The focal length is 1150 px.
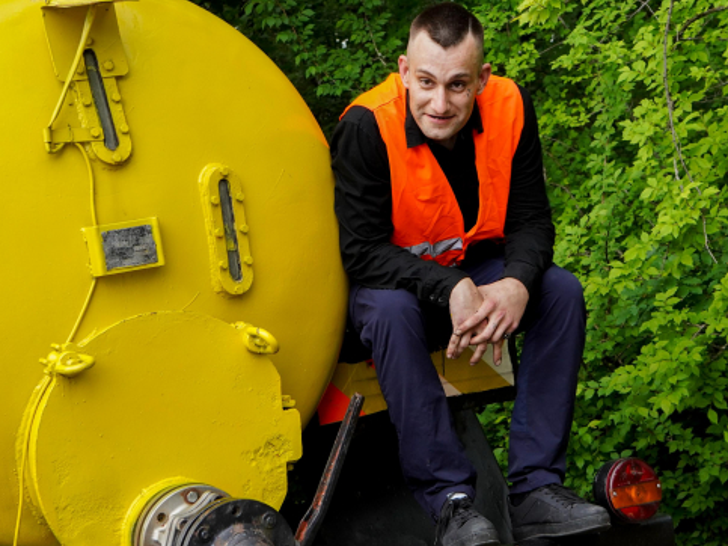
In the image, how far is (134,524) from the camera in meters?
2.38

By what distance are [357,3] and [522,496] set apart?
11.3ft

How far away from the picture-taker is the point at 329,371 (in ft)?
9.65

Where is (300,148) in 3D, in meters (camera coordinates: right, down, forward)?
(-0.16, -0.31, 2.85)

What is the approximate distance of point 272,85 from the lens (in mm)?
2821

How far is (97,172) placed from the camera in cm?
249

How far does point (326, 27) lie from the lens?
6050mm

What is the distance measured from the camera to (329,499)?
2493 millimetres

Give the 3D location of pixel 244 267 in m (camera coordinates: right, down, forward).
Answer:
(-0.28, -0.01, 2.69)

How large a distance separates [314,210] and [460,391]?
67 centimetres

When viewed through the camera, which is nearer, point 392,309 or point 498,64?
point 392,309

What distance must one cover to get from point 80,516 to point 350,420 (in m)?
0.65

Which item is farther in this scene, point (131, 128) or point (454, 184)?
point (454, 184)

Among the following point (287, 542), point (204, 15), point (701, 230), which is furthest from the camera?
point (701, 230)

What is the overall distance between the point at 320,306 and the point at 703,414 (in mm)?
2463

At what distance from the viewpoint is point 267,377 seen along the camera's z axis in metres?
2.61

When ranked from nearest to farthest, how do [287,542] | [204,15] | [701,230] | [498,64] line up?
[287,542], [204,15], [701,230], [498,64]

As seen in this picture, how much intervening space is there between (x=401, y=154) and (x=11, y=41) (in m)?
1.03

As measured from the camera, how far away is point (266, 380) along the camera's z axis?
8.54 feet

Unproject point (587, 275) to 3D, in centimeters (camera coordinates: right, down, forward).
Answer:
(90, 1, 464)

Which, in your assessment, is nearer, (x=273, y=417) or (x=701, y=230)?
(x=273, y=417)

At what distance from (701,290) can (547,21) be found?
115 cm

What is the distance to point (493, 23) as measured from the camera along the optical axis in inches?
209
